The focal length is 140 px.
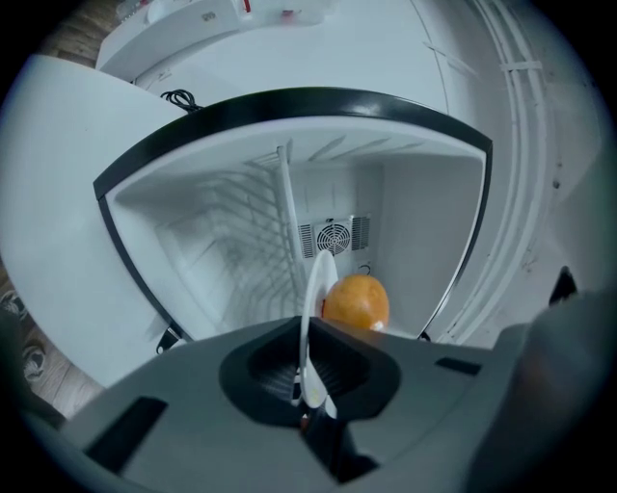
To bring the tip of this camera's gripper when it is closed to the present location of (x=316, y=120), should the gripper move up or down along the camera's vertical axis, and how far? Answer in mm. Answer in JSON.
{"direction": "up", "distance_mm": 133}

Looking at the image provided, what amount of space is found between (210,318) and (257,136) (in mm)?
268

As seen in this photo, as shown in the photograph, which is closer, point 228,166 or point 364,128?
point 364,128

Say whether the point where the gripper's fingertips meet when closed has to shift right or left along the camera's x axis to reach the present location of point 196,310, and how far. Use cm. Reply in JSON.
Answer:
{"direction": "left", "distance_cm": 17.5}

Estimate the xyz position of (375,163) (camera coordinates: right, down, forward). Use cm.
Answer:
(14.8, -18.2, 27.6)

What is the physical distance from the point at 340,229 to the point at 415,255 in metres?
0.171

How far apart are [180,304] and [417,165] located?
16.51 inches

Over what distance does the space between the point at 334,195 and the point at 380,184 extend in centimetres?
11.5

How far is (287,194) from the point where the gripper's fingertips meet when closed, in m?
0.105

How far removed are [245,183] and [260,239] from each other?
127 mm

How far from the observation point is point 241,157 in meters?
0.115

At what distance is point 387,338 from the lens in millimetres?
67

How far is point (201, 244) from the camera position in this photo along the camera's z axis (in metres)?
0.222

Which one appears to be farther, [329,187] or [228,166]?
[329,187]

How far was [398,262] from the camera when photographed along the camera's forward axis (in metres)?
0.304

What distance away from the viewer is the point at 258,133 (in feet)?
0.244

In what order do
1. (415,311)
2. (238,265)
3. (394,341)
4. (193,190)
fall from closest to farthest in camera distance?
(394,341) < (193,190) < (415,311) < (238,265)

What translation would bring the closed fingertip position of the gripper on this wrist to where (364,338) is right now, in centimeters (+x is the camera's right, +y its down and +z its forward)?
(2.4, -0.2, -4.0)

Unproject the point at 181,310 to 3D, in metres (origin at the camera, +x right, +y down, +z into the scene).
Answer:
(-0.170, 0.087, 0.150)

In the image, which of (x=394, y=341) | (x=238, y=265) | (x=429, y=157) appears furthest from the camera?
(x=238, y=265)

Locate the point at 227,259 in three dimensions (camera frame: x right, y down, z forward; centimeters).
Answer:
(-18.3, 3.0, 30.4)

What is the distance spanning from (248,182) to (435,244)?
0.363 metres

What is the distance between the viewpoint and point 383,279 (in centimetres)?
37.3

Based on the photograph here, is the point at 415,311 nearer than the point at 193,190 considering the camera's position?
No

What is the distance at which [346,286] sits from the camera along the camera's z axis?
0.142m

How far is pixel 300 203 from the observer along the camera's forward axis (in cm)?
30.1

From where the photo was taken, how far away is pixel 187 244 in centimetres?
18.4
